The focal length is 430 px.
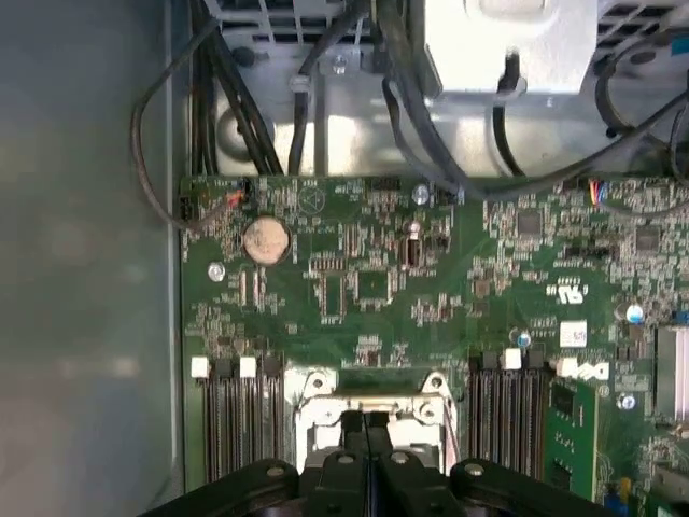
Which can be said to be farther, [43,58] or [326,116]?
[326,116]

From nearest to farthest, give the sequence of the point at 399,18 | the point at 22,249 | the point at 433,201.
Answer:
the point at 22,249
the point at 399,18
the point at 433,201

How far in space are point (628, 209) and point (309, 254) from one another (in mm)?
153

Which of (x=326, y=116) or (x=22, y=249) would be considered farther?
(x=326, y=116)

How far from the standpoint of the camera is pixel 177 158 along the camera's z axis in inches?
7.58

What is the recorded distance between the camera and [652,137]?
0.643 feet

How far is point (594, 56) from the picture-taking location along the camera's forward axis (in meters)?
0.210

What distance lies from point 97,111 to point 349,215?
0.107 meters

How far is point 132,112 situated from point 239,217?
0.201ft

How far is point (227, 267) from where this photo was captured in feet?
0.646

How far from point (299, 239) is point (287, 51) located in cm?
9.2

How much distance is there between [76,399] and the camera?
0.119 meters

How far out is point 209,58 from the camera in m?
0.203

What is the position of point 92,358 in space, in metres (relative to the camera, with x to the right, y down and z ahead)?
(-0.075, 0.028, 0.127)

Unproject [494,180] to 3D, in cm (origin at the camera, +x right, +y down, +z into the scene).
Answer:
(7.1, -3.9, 19.9)

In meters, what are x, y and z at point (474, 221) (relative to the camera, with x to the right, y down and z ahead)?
(0.062, -0.020, 0.200)

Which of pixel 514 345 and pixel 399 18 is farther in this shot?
pixel 514 345

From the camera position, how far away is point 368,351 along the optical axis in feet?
0.655

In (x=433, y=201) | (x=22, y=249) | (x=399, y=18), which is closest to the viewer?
(x=22, y=249)

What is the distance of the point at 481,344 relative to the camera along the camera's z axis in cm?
20.1

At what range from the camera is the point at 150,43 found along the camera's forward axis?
0.167m

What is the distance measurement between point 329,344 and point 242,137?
0.109 meters

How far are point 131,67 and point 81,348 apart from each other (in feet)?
0.326
